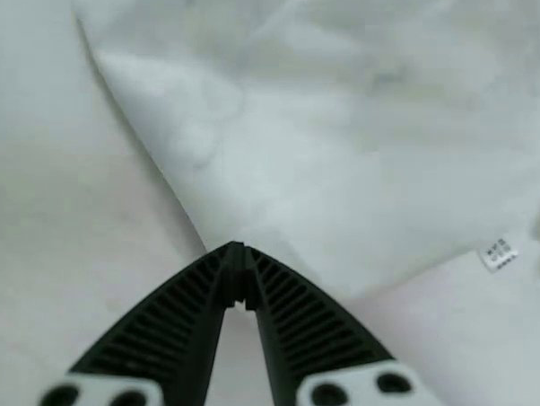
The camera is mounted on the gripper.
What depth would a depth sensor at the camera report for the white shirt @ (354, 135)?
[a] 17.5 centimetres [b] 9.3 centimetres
[a]
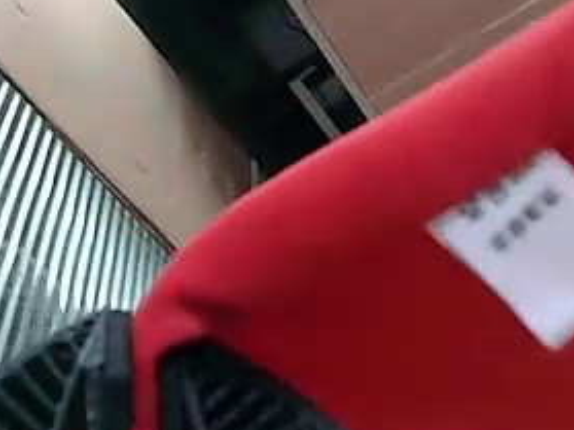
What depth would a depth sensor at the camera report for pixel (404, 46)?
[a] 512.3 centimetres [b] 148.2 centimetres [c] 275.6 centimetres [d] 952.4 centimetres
[b]
